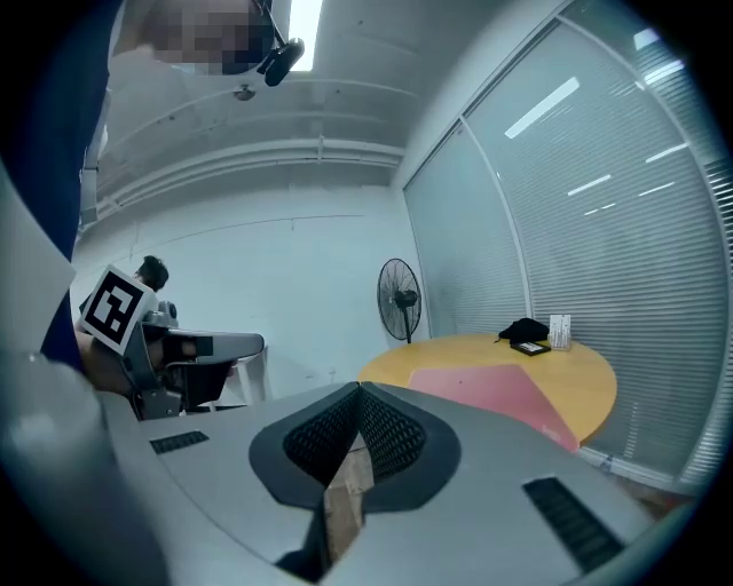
the depth at the spot at column 237, row 302? 5.0 feet
hey which is further back, the spot at column 518, row 303 or the spot at column 300, row 284 the spot at column 300, row 284
Give me the range from the camera to the spot at column 349, row 183. 6.1 feet
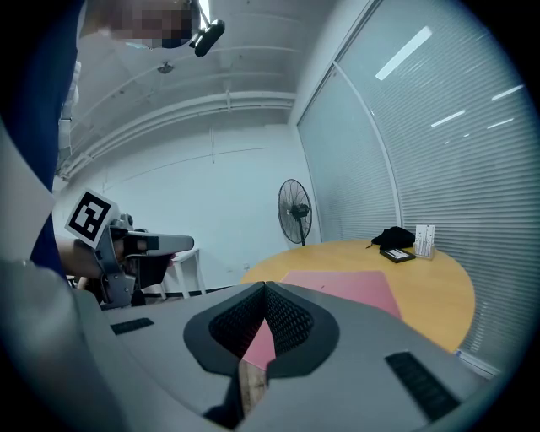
the depth at the spot at column 304, row 169? 5.4 feet
Give me the range from the camera to the spot at column 289, row 144. 5.8 feet
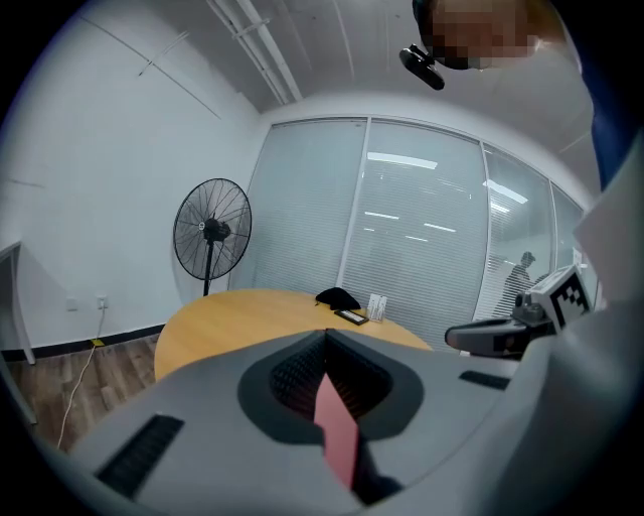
the depth at the spot at column 243, row 199? 3.3 feet
Give me the range from the camera to the spot at column 320, row 398. 0.8 feet
